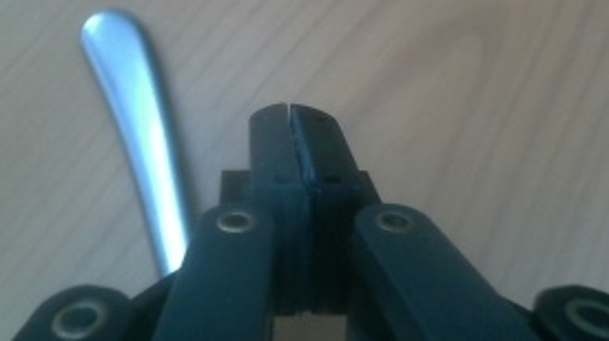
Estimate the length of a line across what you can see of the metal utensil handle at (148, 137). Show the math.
Real size ≈ 1.3 cm
Opposite edges: (126, 145), (174, 129)
Size in the image = sqrt((174 - 126)^2 + (145 - 129)^2) = 51 px
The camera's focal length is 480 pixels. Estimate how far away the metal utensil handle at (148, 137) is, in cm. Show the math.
Depth = focal length * real size / size in the image = 480 * 1.3 / 51 = 12.2 cm
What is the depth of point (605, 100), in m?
0.130
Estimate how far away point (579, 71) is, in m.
0.133
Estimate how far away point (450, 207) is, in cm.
12.0
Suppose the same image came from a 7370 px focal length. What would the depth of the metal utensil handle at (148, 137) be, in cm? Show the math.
Depth = focal length * real size / size in the image = 7370 * 1.3 / 51 = 187.9 cm
